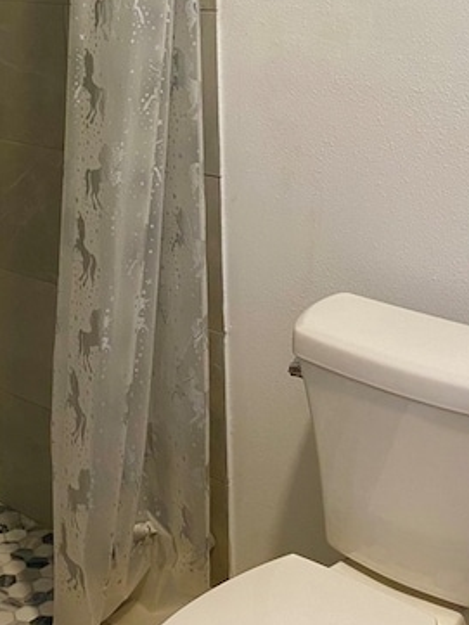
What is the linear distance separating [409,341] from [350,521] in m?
0.30

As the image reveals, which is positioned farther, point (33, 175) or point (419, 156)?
point (33, 175)

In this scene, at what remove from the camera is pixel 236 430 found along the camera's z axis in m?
2.16

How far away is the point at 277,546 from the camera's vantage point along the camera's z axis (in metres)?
2.18

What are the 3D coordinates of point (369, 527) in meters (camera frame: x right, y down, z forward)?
(0.20, 0.31, 1.74)

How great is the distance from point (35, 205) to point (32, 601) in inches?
31.4

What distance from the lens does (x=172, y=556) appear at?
222 cm

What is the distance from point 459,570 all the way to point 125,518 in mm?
672

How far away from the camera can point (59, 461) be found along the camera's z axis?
81.3 inches

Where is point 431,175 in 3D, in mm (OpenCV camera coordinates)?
(299, -208, 1736)

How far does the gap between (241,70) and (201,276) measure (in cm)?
37

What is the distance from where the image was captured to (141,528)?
221 cm

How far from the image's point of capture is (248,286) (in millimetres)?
2048

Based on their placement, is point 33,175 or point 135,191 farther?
point 33,175

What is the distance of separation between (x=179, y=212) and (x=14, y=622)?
904mm

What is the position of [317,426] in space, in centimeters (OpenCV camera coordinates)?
(12, 17, 175)

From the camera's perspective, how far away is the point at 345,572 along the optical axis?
5.77ft

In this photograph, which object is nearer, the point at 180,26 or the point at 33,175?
the point at 180,26

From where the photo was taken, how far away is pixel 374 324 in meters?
1.70

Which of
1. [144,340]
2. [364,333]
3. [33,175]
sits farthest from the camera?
[33,175]

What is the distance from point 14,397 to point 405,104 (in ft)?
4.09

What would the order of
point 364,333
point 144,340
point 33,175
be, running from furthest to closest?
point 33,175 > point 144,340 > point 364,333

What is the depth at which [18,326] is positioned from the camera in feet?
8.25
